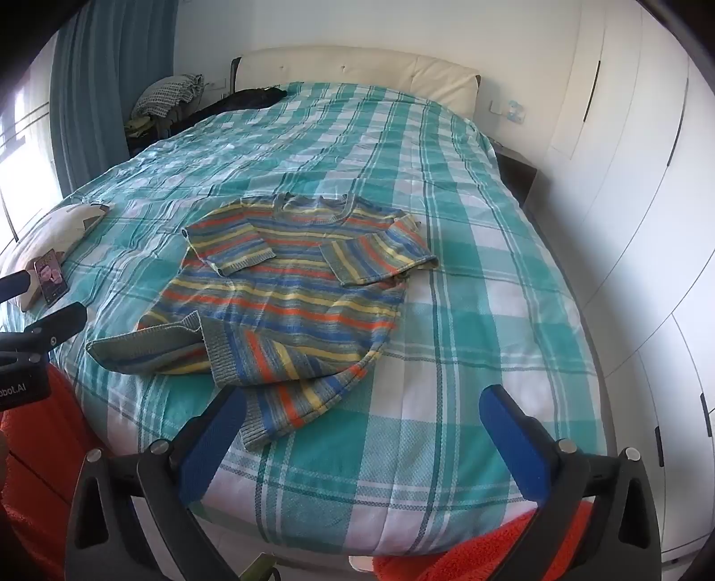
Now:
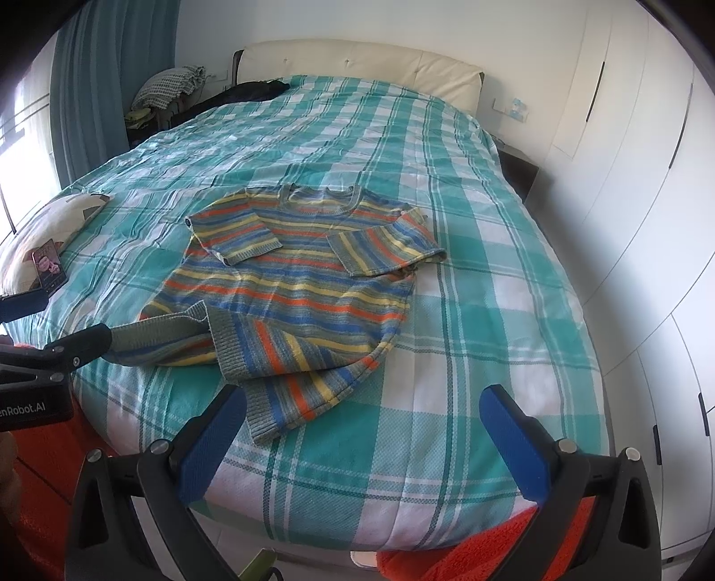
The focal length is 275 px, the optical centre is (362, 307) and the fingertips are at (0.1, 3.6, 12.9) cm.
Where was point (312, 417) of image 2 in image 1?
[301, 424]
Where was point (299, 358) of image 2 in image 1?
[288, 367]
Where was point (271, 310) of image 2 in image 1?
[264, 320]
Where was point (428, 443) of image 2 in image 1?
[416, 450]
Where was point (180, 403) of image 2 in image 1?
[176, 410]
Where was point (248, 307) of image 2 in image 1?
[241, 317]
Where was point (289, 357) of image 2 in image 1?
[279, 366]
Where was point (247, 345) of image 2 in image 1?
[239, 355]
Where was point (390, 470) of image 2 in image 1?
[378, 476]
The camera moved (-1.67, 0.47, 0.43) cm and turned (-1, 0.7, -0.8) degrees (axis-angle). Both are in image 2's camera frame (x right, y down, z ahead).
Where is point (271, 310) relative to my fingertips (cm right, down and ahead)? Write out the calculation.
Match in image 1: (264, 320)
Lens distortion: too large to triangulate
Depth by eye ~ 33.3 cm
Right of the camera ~ -11.4 cm
Down from the camera ~ 0.4 cm
Offset = (right, down, depth) - fingertips = (-11.4, 0.4, 33.3) - (0.1, 3.6, 12.9) = (-11.5, -3.2, 20.4) cm
Between the fingers? no
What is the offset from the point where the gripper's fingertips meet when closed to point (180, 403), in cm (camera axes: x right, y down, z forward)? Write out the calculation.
Match in image 1: (176, 410)
Lens distortion: too large to triangulate
Depth by eye ~ 24.5 cm
Right of the camera ~ -20.4 cm
Down from the camera ~ 10.7 cm
Offset = (right, down, depth) - fingertips = (-20.4, 10.7, 24.5) - (0.1, 3.6, 12.9) = (-20.5, 7.1, 11.6) cm
Between the fingers? no
